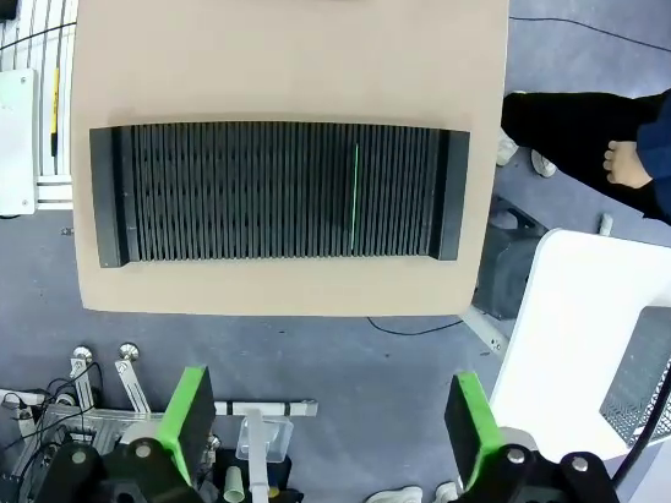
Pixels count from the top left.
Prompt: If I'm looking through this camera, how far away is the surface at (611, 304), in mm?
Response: 762 mm

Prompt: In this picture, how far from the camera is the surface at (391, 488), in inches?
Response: 80.1 in

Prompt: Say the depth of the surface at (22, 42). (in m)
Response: 0.536 m

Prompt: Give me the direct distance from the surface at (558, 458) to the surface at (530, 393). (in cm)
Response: 29.2 cm

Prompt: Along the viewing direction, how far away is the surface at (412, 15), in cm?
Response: 52.9 cm

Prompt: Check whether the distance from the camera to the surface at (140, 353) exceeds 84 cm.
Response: yes

